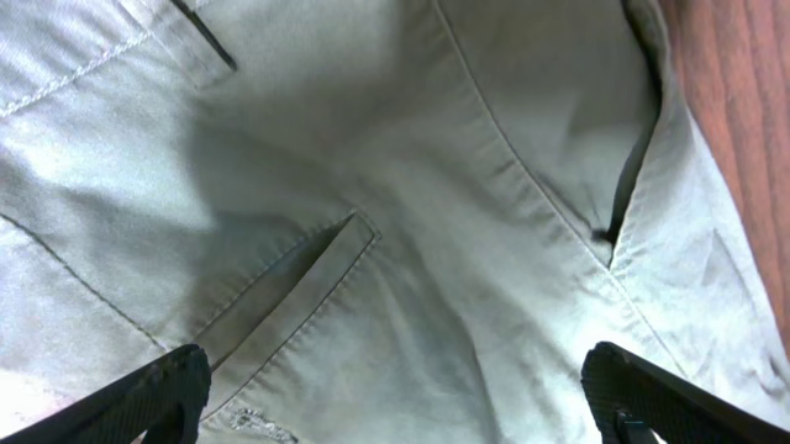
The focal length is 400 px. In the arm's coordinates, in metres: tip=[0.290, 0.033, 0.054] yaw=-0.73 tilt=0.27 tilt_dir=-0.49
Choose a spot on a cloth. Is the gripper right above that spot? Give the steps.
Cloth: pixel (379, 193)
Spot straight below the gripper: (350, 243)
Gap right in the image ~ 0.012 m
Gap up in the image ~ 0.020 m
Image right, in the arm's axes = (cos(yaw), sin(yaw)) = (cos(-0.73), sin(-0.73)) = (0.745, -0.667)
Image up, in the arm's axes = (-sin(yaw), cos(yaw)) = (0.667, 0.745)
Move = gap right * image right + gap up * image up = 0.012 * (0.745, -0.667) + 0.020 * (0.667, 0.745) = (0.022, 0.007) m
Target = tip + move = (0.290, 0.033) + (0.022, 0.007) = (0.312, 0.040) m
Distance to move = sqrt(0.022**2 + 0.007**2) = 0.023 m
Lined up (within 0.02 m)? 0.023 >= 0.02, so no
